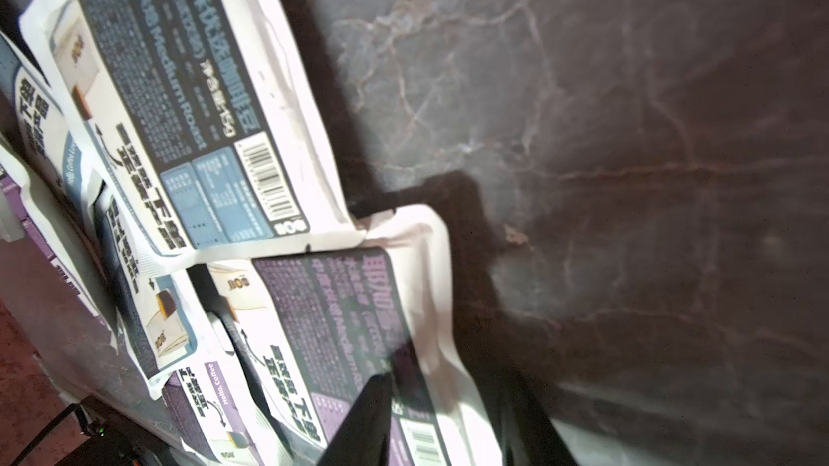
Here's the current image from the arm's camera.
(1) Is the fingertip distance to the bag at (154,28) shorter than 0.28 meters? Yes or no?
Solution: yes
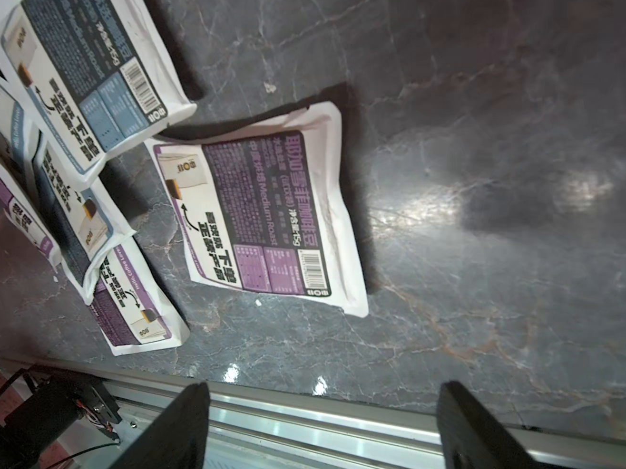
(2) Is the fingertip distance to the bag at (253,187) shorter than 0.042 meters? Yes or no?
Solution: no
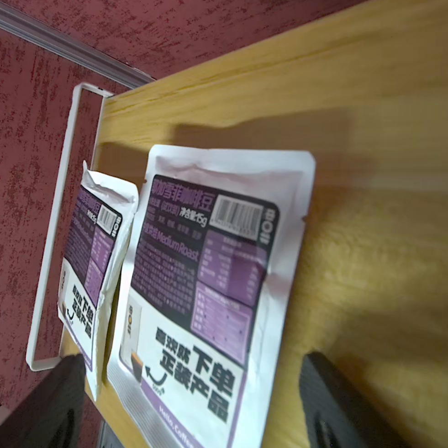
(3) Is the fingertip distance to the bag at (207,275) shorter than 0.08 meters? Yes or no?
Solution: yes
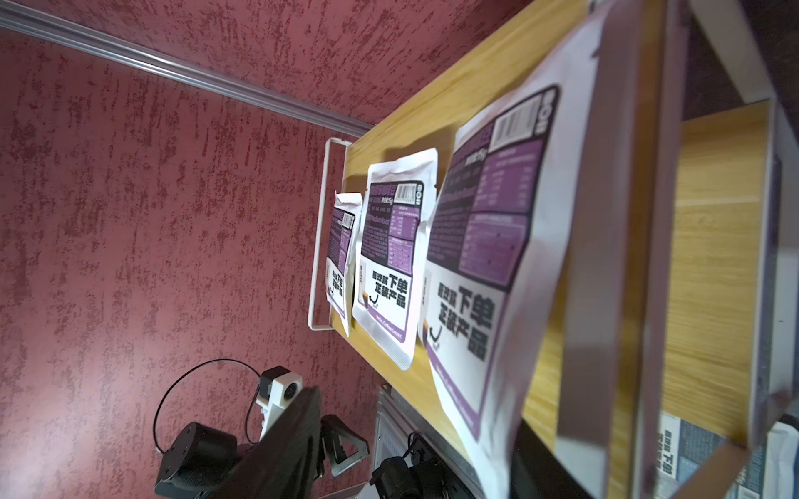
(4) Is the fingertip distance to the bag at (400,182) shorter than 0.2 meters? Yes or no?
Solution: yes
